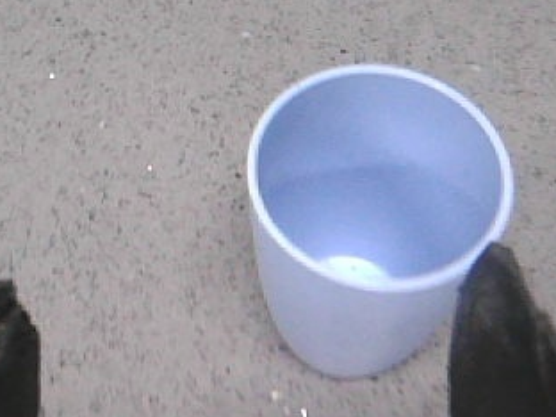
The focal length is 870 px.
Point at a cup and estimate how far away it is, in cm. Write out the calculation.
Location: (380, 175)
Opposite edges: (367, 65), (399, 361)
Size in the image = sqrt((399 - 367)^2 + (361 - 65)^2) = 298 px
True size ≈ 10.2 cm
Depth = focal length * true size / size in the image = 870 * 10.2 / 298 = 29.8 cm
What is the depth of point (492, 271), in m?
0.107
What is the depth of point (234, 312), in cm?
34.6
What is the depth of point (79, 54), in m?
0.423
